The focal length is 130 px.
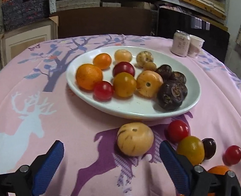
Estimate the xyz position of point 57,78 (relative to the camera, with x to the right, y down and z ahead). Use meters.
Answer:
(-0.136, -0.043, 0.258)

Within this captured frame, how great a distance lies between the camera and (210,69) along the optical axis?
37.6 centimetres

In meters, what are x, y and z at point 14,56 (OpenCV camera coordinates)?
(-1.007, -0.428, 0.896)

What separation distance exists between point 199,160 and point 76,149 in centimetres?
14.9

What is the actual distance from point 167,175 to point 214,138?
111 millimetres

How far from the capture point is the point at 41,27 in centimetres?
86.4

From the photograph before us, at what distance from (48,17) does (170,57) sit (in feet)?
3.824

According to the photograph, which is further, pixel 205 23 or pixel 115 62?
pixel 205 23

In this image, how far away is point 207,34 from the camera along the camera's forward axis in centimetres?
102.8

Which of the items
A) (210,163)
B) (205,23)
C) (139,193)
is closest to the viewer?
(139,193)

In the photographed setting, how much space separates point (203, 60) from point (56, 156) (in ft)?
1.868

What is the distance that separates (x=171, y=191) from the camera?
110 millimetres

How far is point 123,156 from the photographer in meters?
0.144

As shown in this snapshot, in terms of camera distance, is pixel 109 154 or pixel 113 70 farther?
pixel 113 70

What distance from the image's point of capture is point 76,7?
35.99 inches

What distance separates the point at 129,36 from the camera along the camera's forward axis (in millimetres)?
554

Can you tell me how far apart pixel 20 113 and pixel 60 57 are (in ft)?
0.742

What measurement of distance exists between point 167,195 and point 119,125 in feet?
0.376

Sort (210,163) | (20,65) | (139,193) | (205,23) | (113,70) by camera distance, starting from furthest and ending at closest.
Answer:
(205,23) > (20,65) > (113,70) > (210,163) > (139,193)

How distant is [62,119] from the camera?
0.177 metres

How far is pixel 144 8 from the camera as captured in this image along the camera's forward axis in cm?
97.8

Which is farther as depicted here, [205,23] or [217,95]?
[205,23]

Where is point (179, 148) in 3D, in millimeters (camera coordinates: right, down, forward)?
(70, 57, 132)
